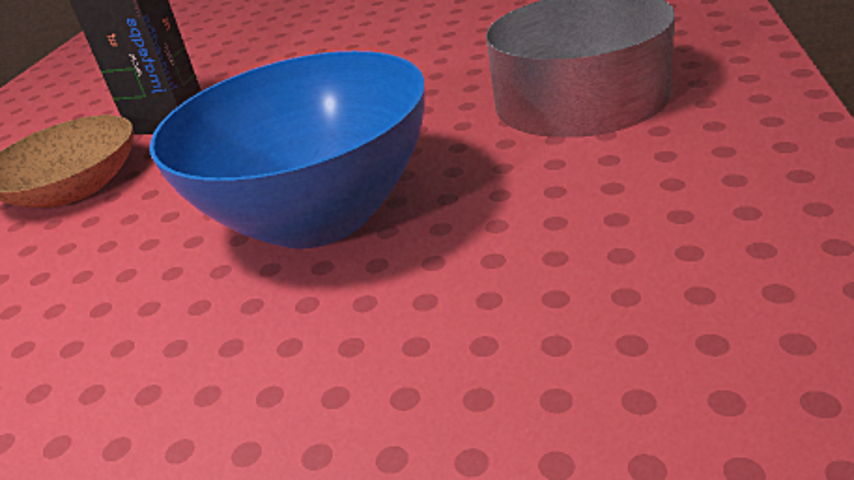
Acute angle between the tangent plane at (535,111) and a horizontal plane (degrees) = 89°
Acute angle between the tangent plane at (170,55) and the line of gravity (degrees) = 0°
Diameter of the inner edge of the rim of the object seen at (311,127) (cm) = 16.3 centimetres
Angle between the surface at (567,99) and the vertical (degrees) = 1°
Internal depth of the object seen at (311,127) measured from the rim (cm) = 7.6 centimetres
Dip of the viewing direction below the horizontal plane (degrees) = 35°
